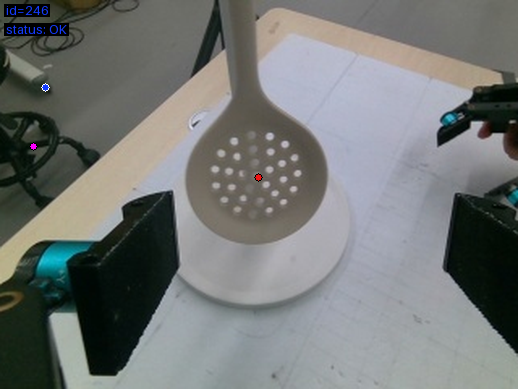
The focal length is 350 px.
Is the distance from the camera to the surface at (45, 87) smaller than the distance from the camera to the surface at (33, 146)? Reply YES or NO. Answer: NO
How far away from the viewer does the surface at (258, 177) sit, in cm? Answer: 25.8 cm
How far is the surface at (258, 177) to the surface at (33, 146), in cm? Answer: 120.0 cm
